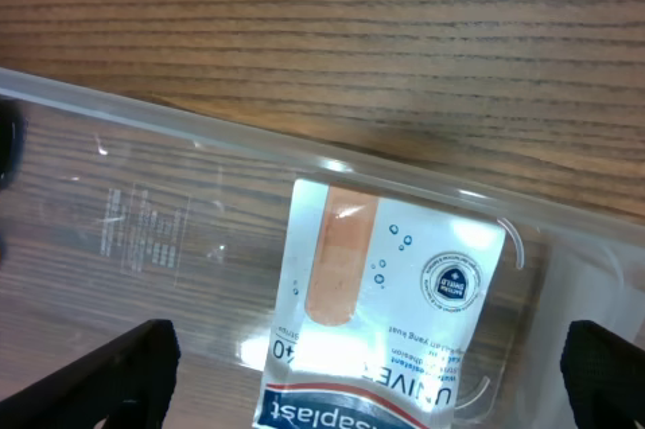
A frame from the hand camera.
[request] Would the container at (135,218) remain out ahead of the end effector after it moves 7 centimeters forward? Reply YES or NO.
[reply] YES
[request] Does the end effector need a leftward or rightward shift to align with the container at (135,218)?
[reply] Left
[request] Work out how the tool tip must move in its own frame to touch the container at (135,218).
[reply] Left: 11.5 centimeters, down: 3.4 centimeters, forward: 11.9 centimeters
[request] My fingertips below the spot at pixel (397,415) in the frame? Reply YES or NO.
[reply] NO
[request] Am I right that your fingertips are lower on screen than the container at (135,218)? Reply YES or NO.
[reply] YES
